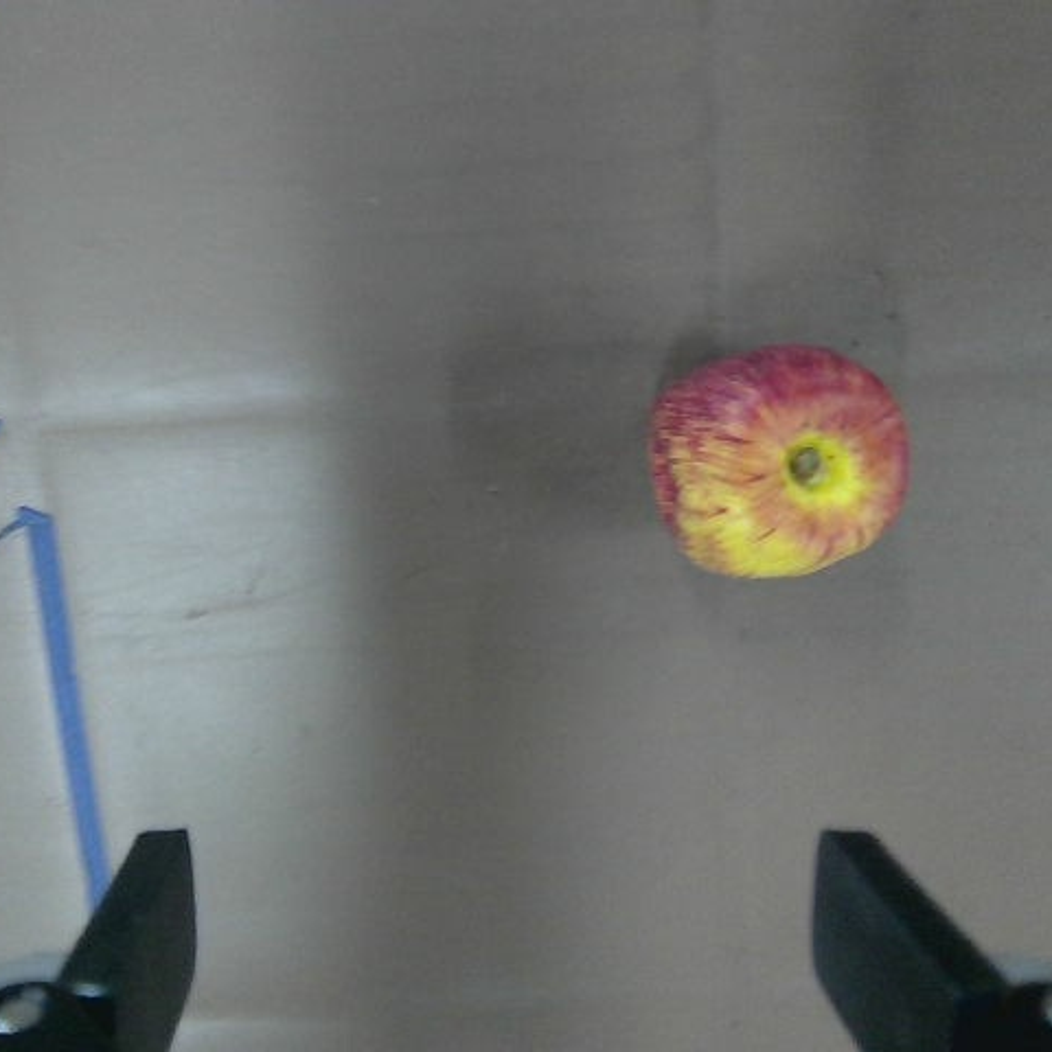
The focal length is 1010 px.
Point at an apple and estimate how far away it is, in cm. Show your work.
Position in the image: (779, 443)
Opposite edges: (652, 468), (908, 453)
Span in the image = sqrt((908 - 652)^2 + (468 - 453)^2) = 256 px
Real span ≈ 8.0 cm
Depth = focal length * real span / span in the image = 1010 * 8.0 / 256 = 31.6 cm
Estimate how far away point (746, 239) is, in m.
0.386
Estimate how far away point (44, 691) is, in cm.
43.6
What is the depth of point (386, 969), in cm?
46.0
